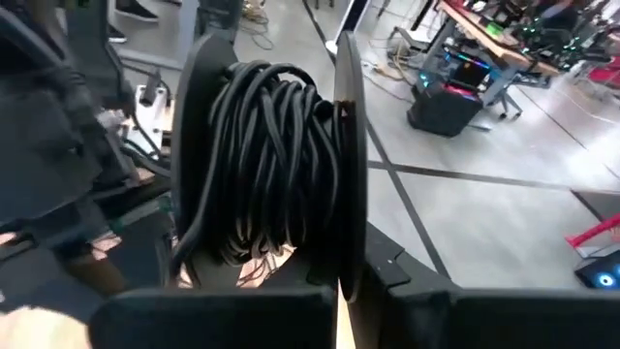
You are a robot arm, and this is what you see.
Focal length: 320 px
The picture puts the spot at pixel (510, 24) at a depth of 2.86 metres.
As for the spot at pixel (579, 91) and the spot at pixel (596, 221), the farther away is the spot at pixel (579, 91).
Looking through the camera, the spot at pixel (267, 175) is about 0.09 metres away.
